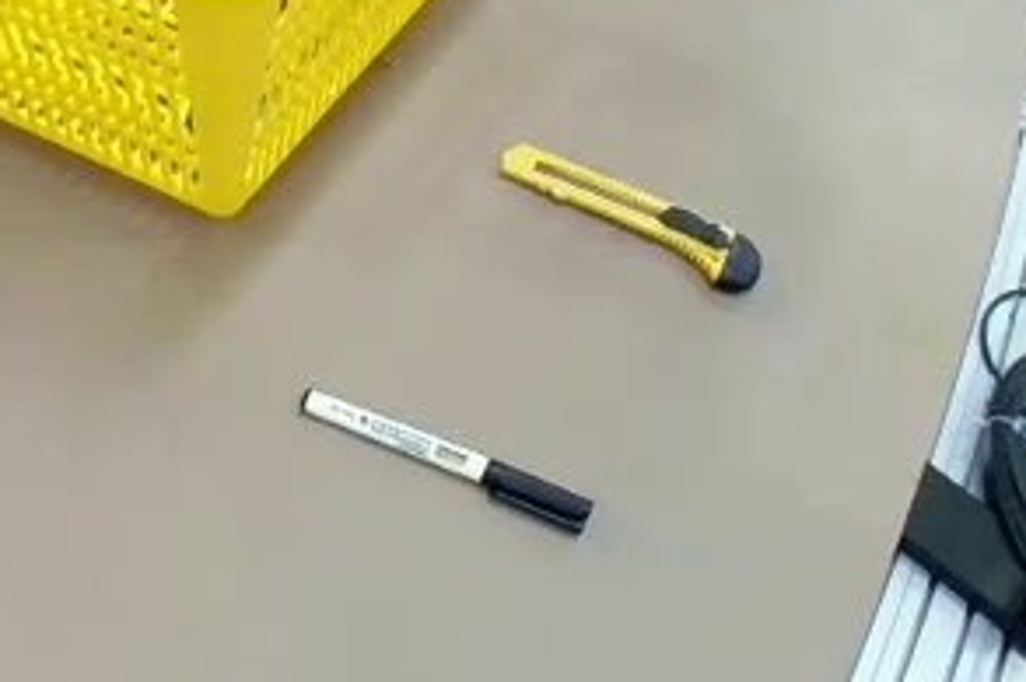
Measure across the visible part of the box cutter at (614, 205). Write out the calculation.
True size ≈ 14.8 cm
Edges: (504, 150), (758, 277)
Apparent size = √((758 - 504)² + (277 - 150)²) = 284 px
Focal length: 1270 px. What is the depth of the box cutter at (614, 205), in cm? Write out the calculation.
Distance = focal length · true size / apparent size = 1270 · 14.8 / 284 = 66.2 cm
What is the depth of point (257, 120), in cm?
55.1
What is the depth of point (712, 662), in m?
0.525
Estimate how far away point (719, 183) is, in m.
0.657
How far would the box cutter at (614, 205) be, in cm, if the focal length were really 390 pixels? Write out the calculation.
Distance = focal length · true size / apparent size = 390 · 14.8 / 284 = 20.3 cm
